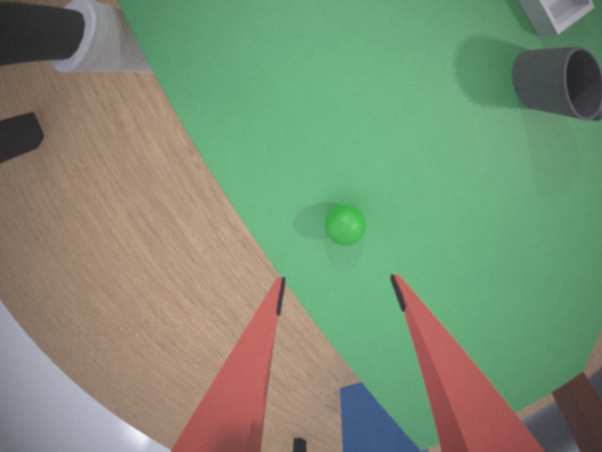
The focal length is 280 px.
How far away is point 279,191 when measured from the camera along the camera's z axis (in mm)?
272

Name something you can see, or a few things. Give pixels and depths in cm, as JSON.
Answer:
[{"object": "mug", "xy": [548, 82], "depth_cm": 14.7}, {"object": "ball", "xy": [344, 225], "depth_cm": 24.2}]

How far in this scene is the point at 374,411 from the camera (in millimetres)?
1461

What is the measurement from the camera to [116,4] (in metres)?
0.776

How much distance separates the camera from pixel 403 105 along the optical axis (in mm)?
226

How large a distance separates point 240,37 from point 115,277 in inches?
68.10

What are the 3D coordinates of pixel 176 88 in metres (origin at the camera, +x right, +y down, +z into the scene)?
(-0.124, -0.133, 0.231)

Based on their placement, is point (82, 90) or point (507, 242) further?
point (82, 90)

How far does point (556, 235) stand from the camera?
0.269 m

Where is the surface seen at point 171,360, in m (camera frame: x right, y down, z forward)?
(-0.987, 1.004, 1.772)

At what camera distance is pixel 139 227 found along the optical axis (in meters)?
1.270

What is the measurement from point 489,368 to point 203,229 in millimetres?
1208

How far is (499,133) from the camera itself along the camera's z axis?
8.86 inches

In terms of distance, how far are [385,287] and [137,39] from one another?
0.395m

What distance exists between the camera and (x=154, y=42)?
0.209m

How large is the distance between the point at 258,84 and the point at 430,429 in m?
0.810

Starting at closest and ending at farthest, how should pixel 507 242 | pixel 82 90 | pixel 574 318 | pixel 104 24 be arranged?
pixel 104 24 < pixel 507 242 < pixel 574 318 < pixel 82 90

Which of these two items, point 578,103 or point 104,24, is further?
point 104,24
